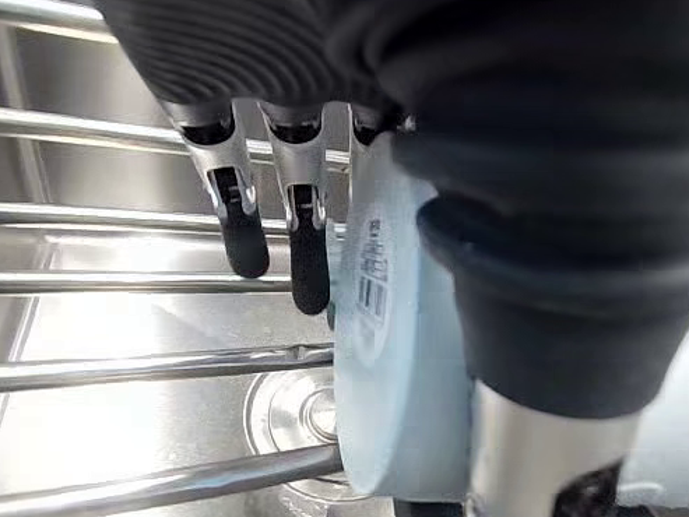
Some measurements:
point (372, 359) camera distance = 92mm.
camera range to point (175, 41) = 78mm.
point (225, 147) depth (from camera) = 128mm.
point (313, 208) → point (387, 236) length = 69mm.
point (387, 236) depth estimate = 81mm.
